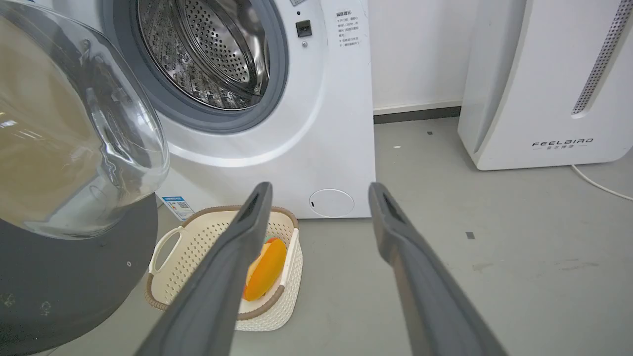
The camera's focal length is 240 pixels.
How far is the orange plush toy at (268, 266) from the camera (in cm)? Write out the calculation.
Real span: about 14.2 cm
Opposite edges: (247, 300), (283, 243)
Span in the image = sqrt((283 - 247)^2 + (300 - 243)^2) = 67 px
Depth = focal length * real span / span in the image = 240 * 14.2 / 67 = 50.9 cm
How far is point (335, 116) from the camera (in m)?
0.451
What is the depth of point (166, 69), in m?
0.564
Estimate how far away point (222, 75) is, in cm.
78.7
